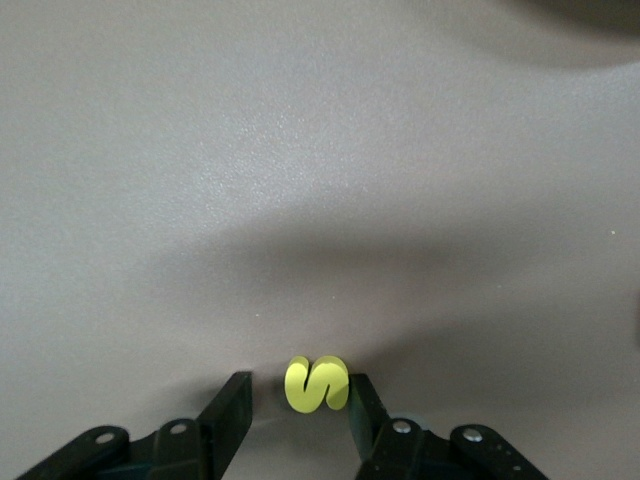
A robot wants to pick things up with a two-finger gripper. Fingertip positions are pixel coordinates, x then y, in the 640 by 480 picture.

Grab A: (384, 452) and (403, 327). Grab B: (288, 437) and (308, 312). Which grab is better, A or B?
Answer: B

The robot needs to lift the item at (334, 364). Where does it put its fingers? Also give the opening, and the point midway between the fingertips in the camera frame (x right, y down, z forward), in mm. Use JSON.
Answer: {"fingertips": [[313, 428], [318, 327]], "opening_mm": 41, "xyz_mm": [-3, 52, 151]}

